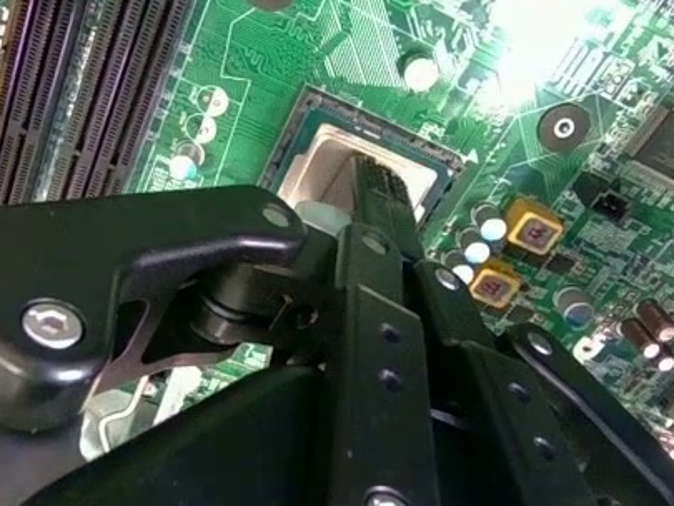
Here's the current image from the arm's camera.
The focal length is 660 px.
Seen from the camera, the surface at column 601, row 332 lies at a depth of nineteen centimetres.
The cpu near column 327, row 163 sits fifteen centimetres from the camera.
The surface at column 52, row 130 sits fifteen centimetres from the camera.
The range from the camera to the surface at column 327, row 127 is fifteen centimetres.
